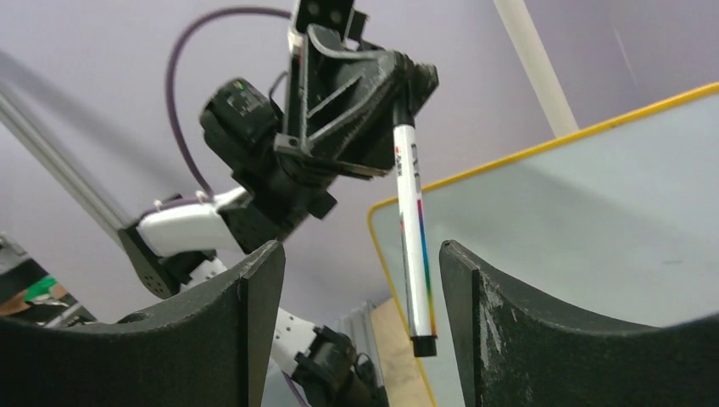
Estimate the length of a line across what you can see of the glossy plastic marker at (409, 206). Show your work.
Real size ≈ 10.8 cm
Endpoints: (399, 110), (425, 356)
Size in pixels = sqrt((425 - 399)^2 + (356 - 110)^2) = 247 px
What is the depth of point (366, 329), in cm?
75.8
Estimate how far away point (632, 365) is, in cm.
4.7
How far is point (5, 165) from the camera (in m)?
0.821
